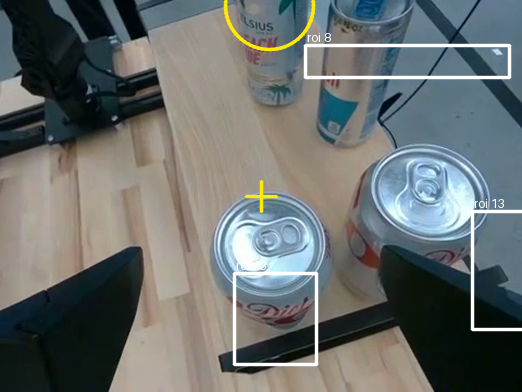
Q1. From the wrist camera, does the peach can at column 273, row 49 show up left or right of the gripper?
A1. right

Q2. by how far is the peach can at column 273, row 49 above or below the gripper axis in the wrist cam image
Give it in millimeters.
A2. up 69 mm

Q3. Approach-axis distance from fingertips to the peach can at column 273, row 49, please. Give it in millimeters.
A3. roughly 223 mm

